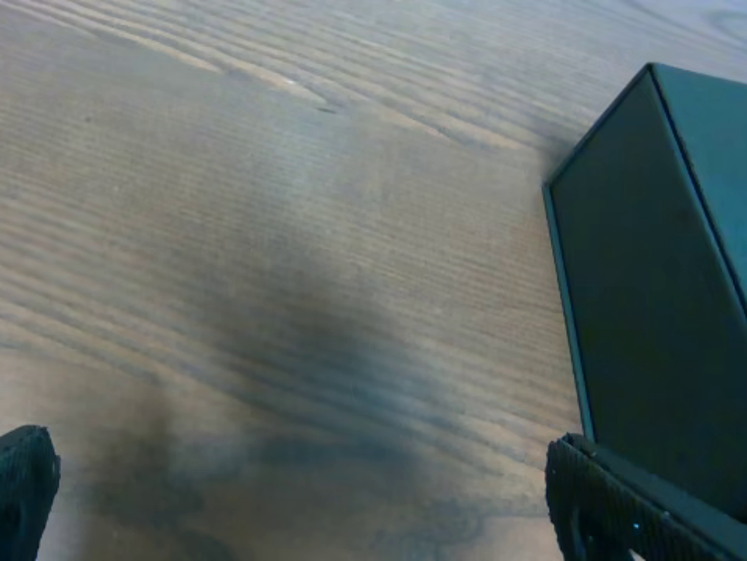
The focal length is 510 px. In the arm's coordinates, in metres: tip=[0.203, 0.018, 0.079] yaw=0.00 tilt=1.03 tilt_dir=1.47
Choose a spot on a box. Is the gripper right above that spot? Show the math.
Box: pixel (671, 189)
Spot straight below the gripper: (256, 522)
Error right in the picture ≈ 0.141 m
Error up in the picture ≈ 0.107 m
Picture right, in the arm's axes = (cos(yaw), sin(yaw)) = (cos(0.00), sin(0.00)) = (1.000, 0.000)
Picture up, in the arm's axes = (-sin(yaw), cos(yaw)) = (0.000, 1.000)
Move = error right × picture right + error up × picture up = 0.141 × (1.000, 0.000) + 0.107 × (0.000, 1.000) = (0.141, 0.107) m
Target = tip + move = (0.203, 0.018) + (0.141, 0.107) = (0.344, 0.125) m
Length of the move = √(0.141² + 0.107²) = 0.177 m
Lined up (within 0.02 m)? 0.177 ≥ 0.02, so no
